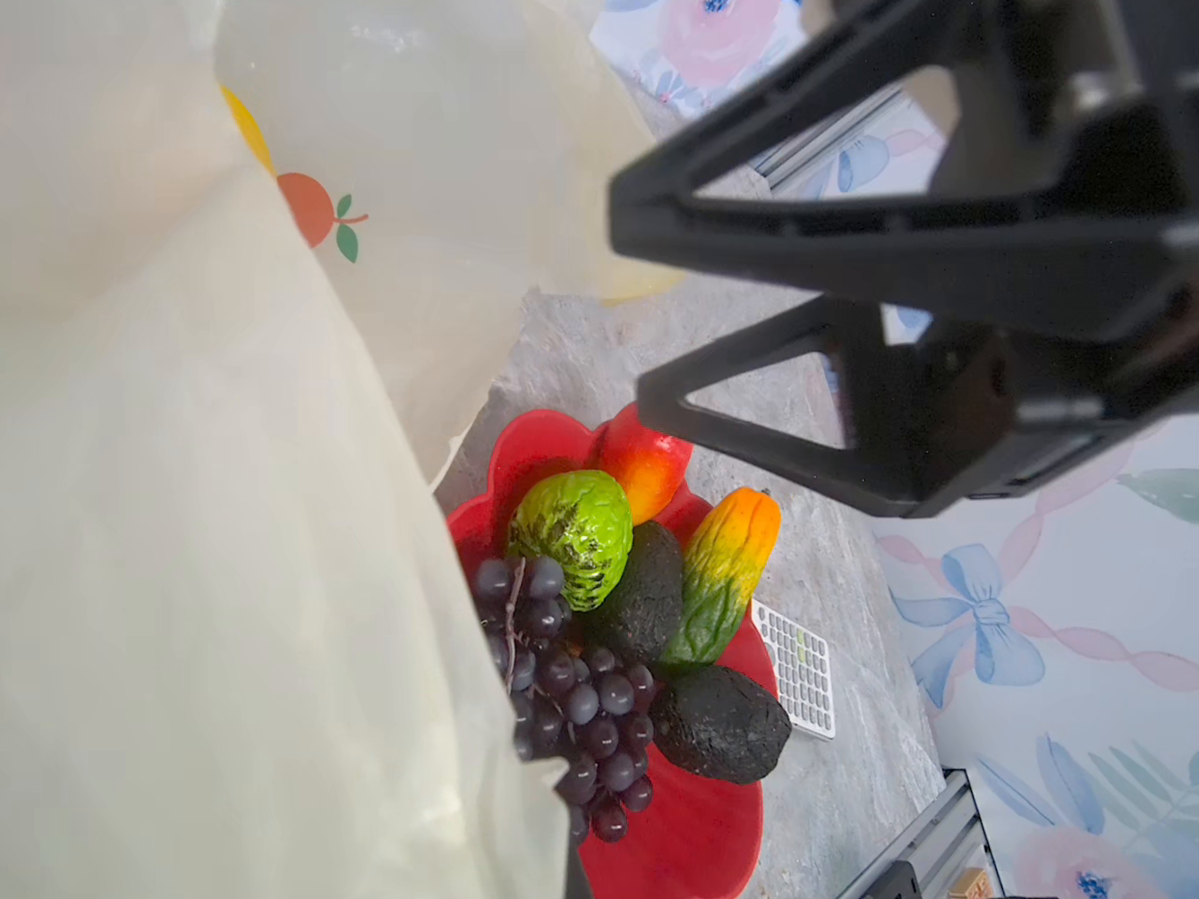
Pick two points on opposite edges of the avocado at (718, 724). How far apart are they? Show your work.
Physical size ≈ 5.7 cm
Edge pixels: (697, 774), (740, 674)
Apparent size = sqrt((740 - 697)^2 + (774 - 674)^2) = 109 px
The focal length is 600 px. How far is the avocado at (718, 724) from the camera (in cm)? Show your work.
Distance from the camera = focal length * physical size / apparent size = 600 * 5.7 / 109 = 31.4 cm
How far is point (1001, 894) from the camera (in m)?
0.64
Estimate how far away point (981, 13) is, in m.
0.10
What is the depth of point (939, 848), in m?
0.58
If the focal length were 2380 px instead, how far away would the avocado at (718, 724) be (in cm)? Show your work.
Distance from the camera = focal length * physical size / apparent size = 2380 * 5.7 / 109 = 124.5 cm
